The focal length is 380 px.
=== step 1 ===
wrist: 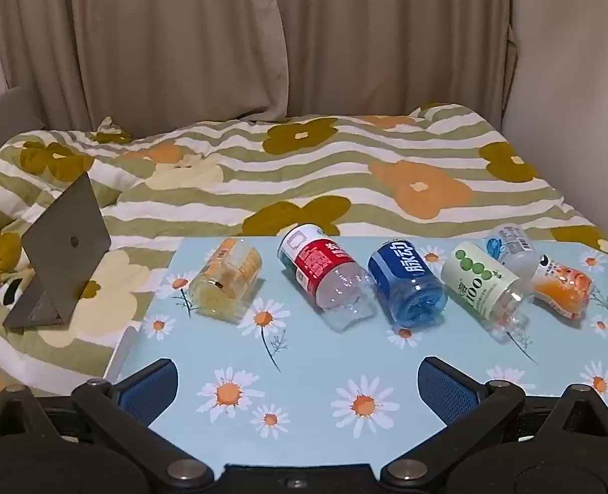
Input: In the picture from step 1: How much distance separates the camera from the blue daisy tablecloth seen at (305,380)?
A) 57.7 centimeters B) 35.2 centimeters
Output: B
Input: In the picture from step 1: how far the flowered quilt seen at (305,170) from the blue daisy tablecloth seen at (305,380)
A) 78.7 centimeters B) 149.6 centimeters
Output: A
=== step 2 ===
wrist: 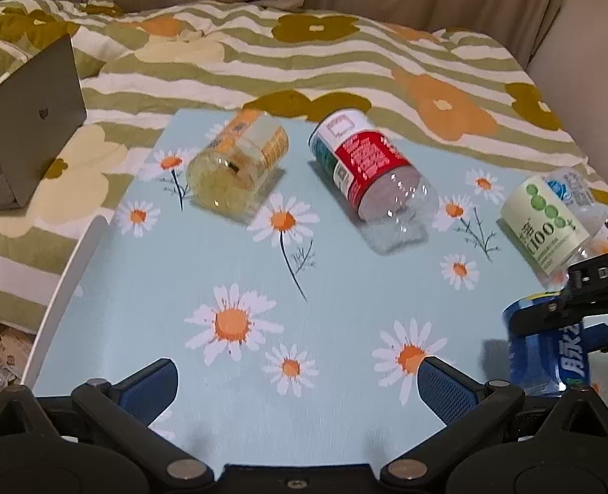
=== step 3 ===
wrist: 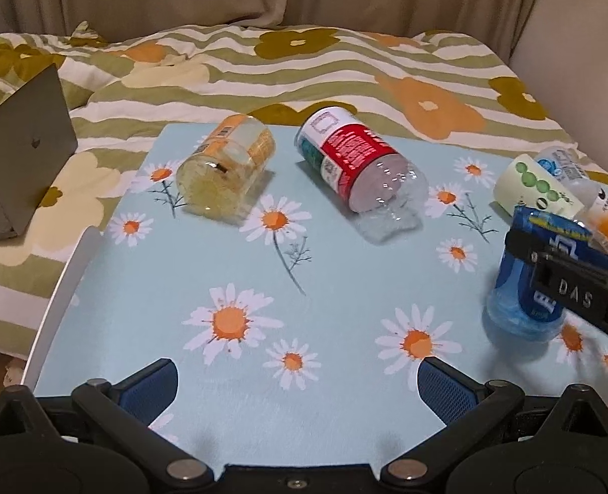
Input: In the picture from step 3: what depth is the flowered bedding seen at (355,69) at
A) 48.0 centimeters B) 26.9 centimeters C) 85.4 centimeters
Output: C
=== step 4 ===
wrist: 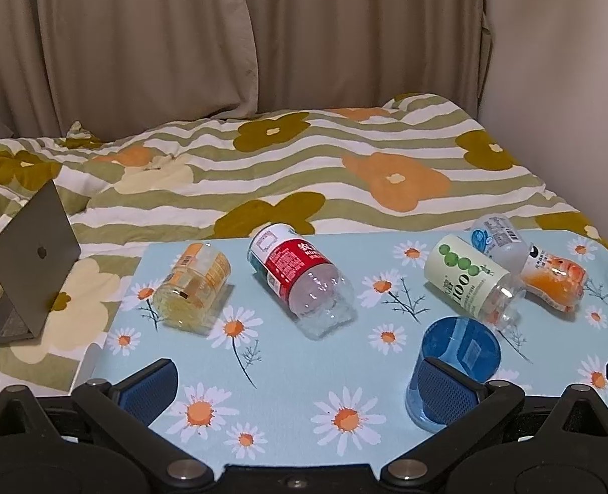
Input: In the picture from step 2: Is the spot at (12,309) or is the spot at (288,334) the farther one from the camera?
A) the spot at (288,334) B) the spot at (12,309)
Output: B
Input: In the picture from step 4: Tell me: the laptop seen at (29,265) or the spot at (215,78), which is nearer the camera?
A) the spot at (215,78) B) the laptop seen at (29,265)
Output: B
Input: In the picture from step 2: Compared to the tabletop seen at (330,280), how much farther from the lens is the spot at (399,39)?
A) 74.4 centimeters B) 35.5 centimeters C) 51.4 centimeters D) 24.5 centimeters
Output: A
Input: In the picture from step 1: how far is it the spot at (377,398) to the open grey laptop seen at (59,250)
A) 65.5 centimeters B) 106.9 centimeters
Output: A
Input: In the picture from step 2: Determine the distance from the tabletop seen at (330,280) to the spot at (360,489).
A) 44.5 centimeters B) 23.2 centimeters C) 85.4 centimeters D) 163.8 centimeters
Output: B
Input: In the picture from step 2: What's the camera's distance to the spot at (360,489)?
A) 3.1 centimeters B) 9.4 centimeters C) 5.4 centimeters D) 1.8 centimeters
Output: C
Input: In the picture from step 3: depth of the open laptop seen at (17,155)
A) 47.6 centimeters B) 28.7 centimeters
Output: A
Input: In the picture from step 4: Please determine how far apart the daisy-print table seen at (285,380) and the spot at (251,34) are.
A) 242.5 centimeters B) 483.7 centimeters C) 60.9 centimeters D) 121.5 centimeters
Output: D
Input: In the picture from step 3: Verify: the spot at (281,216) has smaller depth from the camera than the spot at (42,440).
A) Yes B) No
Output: B
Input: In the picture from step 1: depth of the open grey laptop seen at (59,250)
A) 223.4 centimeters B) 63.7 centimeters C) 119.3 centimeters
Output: B
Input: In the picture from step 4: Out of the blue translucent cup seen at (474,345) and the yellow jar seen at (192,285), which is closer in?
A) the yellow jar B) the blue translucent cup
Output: B
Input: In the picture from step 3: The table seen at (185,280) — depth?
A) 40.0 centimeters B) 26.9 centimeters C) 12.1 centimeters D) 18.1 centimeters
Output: B
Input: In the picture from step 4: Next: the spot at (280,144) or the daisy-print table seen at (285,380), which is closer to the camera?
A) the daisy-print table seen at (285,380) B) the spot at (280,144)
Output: A
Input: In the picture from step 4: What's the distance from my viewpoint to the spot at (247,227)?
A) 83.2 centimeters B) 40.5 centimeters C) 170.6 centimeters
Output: A
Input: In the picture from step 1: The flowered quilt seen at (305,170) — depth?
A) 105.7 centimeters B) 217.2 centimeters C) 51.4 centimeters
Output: A
